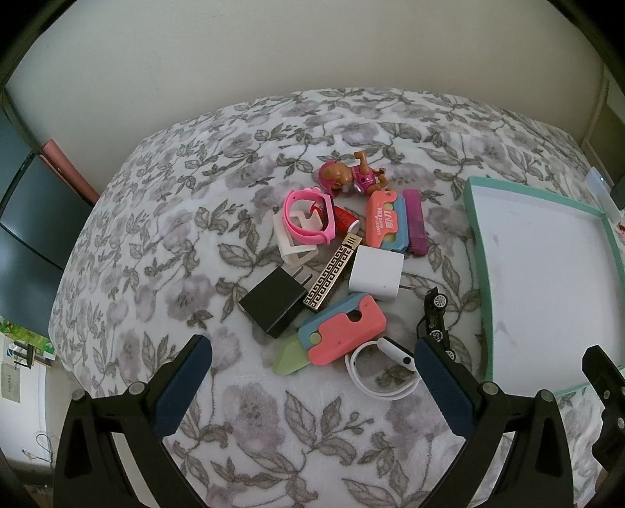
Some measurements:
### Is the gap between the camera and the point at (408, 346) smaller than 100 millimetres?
no

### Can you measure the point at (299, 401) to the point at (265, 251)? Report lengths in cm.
15.7 centimetres

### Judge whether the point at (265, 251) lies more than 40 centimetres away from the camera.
no

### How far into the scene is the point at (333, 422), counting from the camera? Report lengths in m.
0.171 metres

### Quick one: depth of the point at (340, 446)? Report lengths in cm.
16.0 centimetres

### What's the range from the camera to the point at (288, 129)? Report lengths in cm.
35.8 centimetres

